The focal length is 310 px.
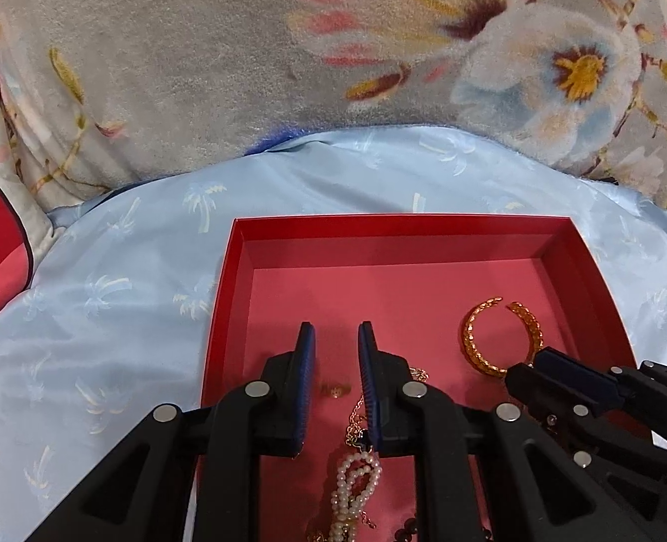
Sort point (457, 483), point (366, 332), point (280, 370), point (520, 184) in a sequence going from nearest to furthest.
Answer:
point (457, 483) < point (280, 370) < point (366, 332) < point (520, 184)

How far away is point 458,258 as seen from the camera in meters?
0.213

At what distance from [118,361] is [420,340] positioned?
0.208 m

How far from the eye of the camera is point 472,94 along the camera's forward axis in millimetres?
217

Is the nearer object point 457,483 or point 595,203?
point 457,483

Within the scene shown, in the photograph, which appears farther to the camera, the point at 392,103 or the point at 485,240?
the point at 392,103

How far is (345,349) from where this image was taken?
0.181m

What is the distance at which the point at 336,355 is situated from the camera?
0.178 metres

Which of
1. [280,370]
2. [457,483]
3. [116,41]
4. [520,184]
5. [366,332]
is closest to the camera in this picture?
[457,483]

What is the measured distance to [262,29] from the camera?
6.71 inches

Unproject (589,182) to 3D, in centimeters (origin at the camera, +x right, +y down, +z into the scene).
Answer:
(31.0, -10.0, 26.4)

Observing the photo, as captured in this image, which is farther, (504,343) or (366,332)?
(504,343)

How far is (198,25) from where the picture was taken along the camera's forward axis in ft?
0.521

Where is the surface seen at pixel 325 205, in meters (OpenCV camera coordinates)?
(-0.007, -0.052, 0.239)

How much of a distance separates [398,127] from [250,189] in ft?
0.463

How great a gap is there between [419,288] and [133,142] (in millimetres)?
297

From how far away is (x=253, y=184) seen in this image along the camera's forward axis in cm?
25.1

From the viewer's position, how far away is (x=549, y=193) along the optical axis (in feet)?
0.753

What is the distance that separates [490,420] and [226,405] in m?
0.069

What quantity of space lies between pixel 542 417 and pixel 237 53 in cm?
29.8

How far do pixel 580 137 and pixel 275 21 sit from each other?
327mm

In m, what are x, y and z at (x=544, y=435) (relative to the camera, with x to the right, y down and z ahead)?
(0.052, 0.042, 0.055)

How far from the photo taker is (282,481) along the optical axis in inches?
5.31
